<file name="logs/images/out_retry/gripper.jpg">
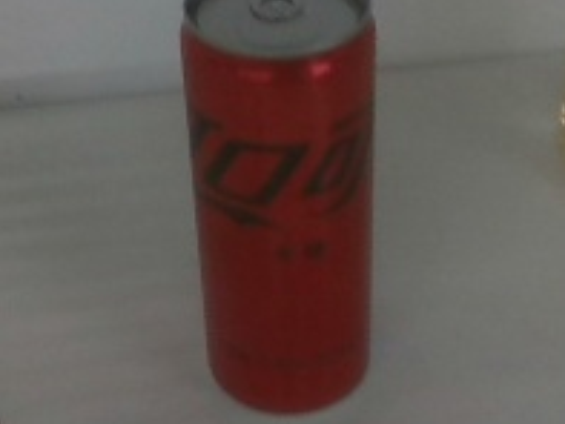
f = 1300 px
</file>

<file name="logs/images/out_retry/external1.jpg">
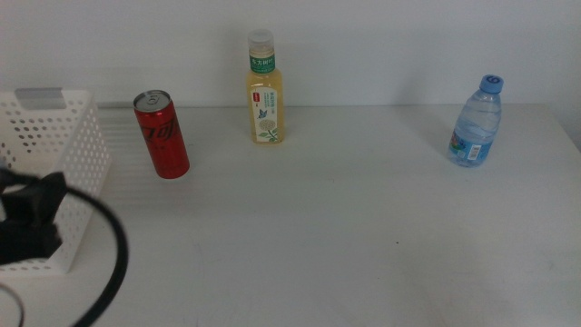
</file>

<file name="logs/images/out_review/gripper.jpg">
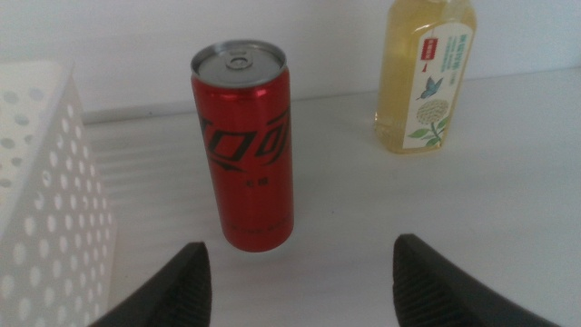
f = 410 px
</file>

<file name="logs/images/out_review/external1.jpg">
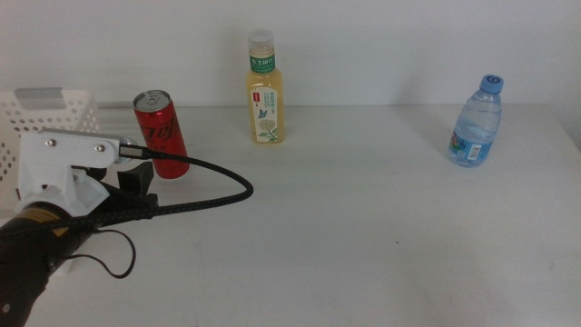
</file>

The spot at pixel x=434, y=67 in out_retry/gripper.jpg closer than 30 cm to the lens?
nope
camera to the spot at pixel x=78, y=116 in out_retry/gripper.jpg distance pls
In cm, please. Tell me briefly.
Roughly 57 cm.
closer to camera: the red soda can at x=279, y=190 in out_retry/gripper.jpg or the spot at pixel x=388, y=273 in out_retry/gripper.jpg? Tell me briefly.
The red soda can at x=279, y=190 in out_retry/gripper.jpg, by the look of it.
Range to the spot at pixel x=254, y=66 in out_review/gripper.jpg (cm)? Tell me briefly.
It's 23 cm away.
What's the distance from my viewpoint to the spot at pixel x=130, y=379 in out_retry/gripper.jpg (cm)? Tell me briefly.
Roughly 45 cm.
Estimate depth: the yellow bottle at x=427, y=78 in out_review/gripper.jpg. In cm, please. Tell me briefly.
The yellow bottle at x=427, y=78 in out_review/gripper.jpg sits about 33 cm away.
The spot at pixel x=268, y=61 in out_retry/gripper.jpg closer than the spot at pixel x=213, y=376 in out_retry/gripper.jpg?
yep
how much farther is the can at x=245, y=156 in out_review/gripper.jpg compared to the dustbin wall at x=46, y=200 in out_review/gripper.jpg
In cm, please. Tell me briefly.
I'd say 4 cm.
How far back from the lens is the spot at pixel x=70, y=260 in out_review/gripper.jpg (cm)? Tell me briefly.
Approximately 22 cm.
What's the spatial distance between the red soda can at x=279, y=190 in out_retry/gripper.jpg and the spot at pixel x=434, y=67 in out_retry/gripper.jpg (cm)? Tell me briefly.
Best guess: 26 cm.
